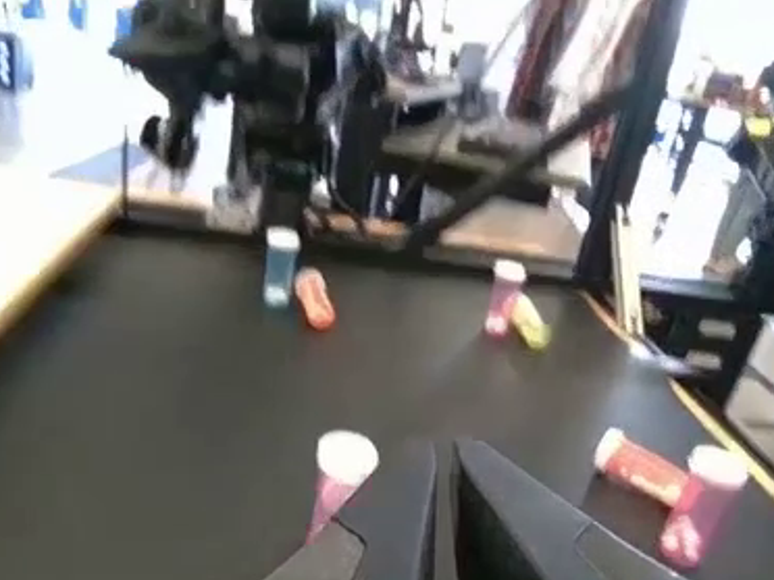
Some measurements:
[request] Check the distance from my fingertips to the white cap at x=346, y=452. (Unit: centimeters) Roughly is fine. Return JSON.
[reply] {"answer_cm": 20}
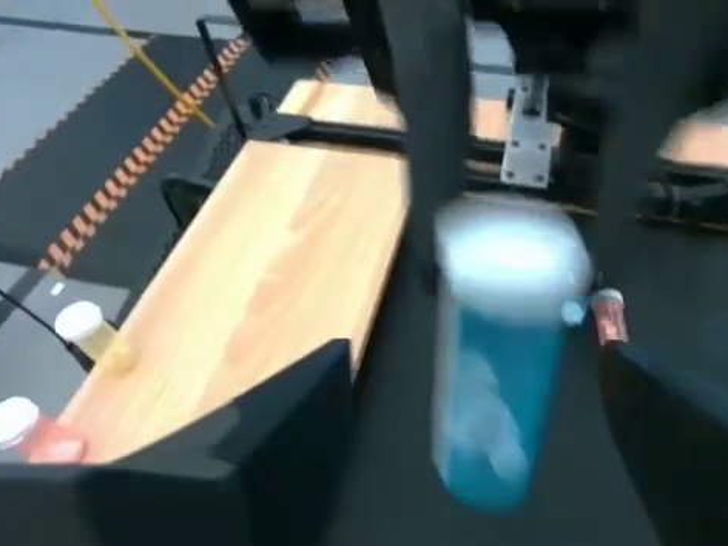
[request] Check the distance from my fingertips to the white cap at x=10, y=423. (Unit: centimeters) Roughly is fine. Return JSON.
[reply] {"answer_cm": 32}
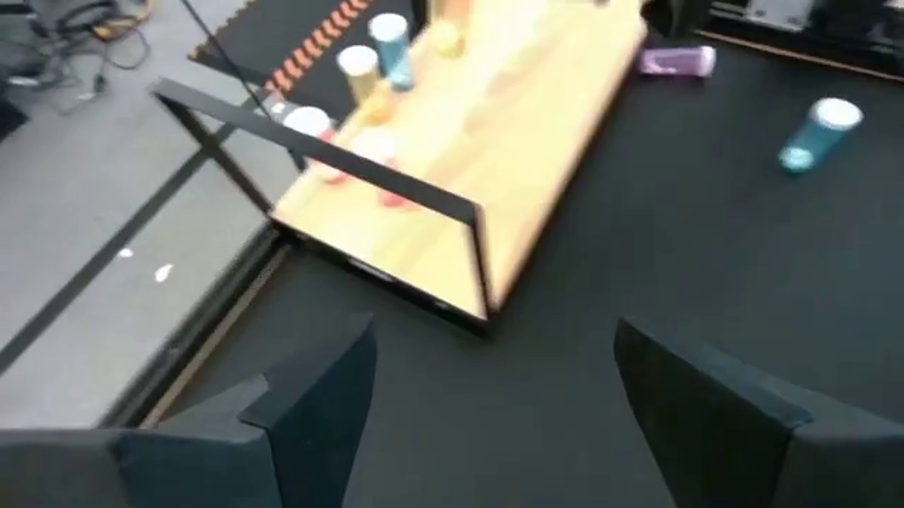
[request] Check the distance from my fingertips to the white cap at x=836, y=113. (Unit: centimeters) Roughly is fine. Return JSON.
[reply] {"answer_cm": 39}
